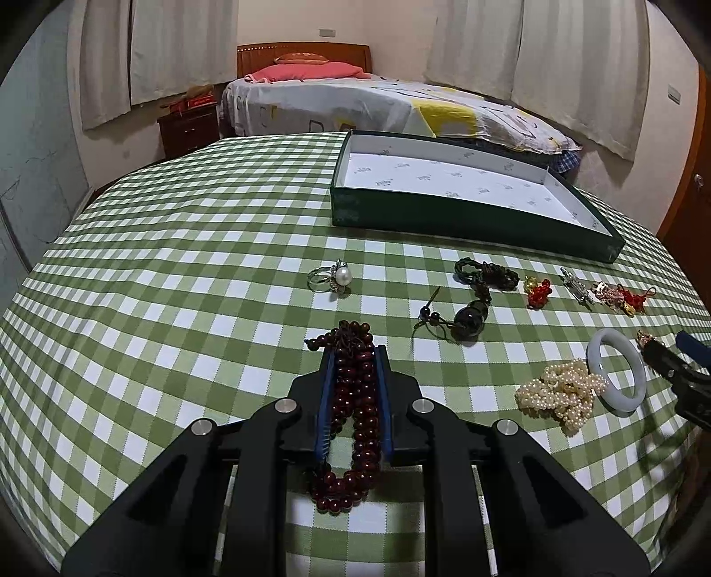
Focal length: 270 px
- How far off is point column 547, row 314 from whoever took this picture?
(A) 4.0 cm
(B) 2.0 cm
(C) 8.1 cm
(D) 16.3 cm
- (D)
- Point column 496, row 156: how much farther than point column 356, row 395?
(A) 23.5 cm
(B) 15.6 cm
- (A)
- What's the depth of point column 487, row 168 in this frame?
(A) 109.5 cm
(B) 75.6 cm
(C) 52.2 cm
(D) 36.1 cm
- (D)
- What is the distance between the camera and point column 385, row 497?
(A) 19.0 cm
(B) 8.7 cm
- (B)
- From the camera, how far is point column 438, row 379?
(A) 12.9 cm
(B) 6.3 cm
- (A)
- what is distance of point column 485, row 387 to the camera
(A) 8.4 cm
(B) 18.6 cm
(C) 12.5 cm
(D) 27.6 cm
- (C)
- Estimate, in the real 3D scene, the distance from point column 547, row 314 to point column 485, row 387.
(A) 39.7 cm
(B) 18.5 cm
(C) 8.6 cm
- (C)
